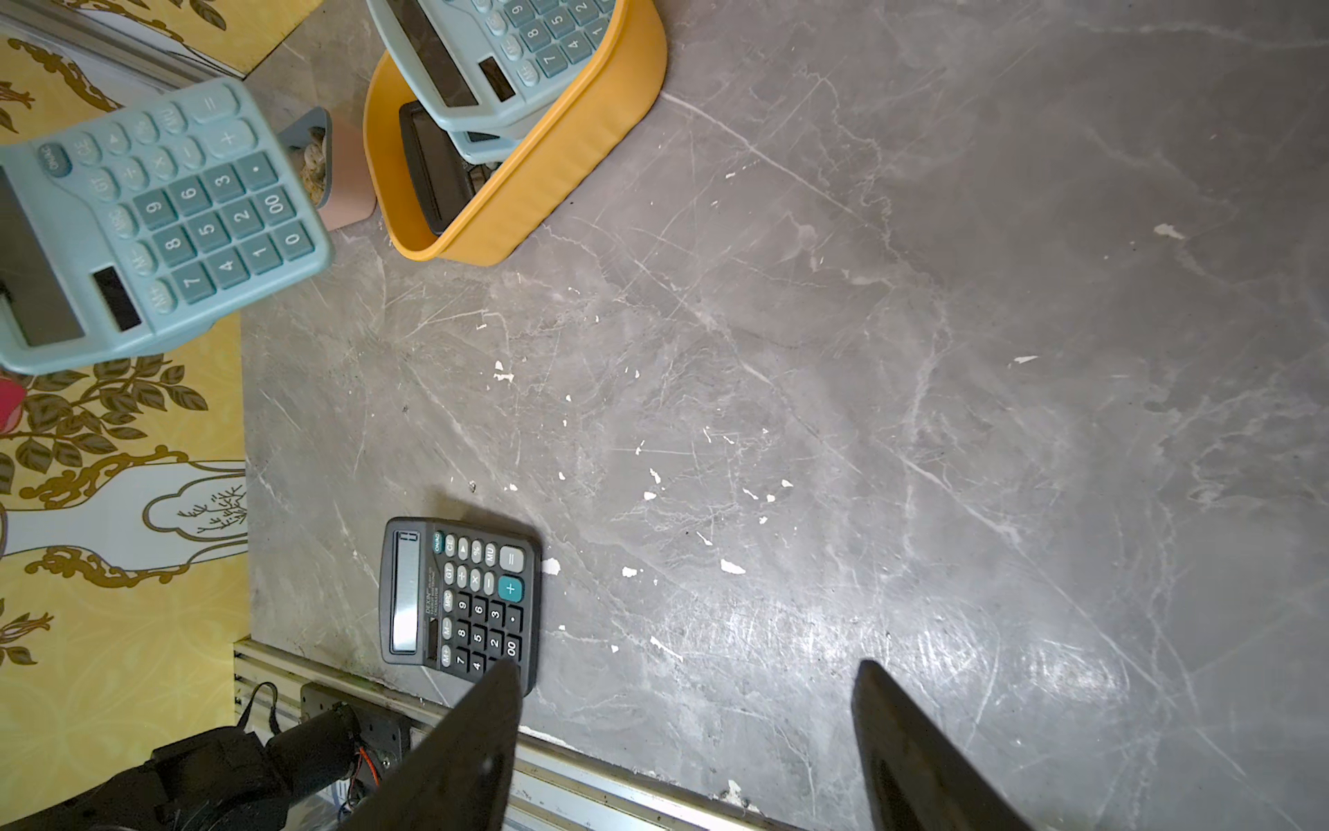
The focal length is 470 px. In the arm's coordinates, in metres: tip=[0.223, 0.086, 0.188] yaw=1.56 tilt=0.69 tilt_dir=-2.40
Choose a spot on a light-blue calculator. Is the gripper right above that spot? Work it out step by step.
Light-blue calculator: pixel (159, 220)
Where the gripper would land: (841, 524)
Error right in the picture ≈ -0.321 m
Error up in the picture ≈ 0.152 m
Picture right, in the arm's axes = (cos(yaw), sin(yaw)) = (cos(1.56), sin(1.56)) = (0.011, 1.000)
Picture up, in the arm's axes = (-sin(yaw), cos(yaw)) = (-1.000, 0.011)
Move = error right · picture right + error up · picture up = -0.321 · (0.011, 1.000) + 0.152 · (-1.000, 0.011) = (-0.156, -0.319) m
New position = tip + move = (0.223, 0.086) + (-0.156, -0.319) = (0.067, -0.233) m
Distance to move = √((-0.156)² + (-0.319)²) = 0.355 m
Lined up (within 0.02 m)? 0.355 ≥ 0.02, so no
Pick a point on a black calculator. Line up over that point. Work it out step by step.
Black calculator: pixel (459, 575)
Where the gripper would land: (841, 524)
Error right in the picture ≈ -0.296 m
Error up in the picture ≈ -0.066 m
Picture right, in the arm's axes = (cos(yaw), sin(yaw)) = (cos(1.56), sin(1.56)) = (0.011, 1.000)
Picture up, in the arm's axes = (-sin(yaw), cos(yaw)) = (-1.000, 0.011)
Move = error right · picture right + error up · picture up = -0.296 · (0.011, 1.000) + (-0.066) · (-1.000, 0.011) = (0.063, -0.297) m
New position = tip + move = (0.223, 0.086) + (0.063, -0.297) = (0.286, -0.211) m
Distance to move = √(0.063² + (-0.297)²) = 0.304 m
Lined up before moving (within 0.02 m)? 0.304 ≥ 0.02, so no
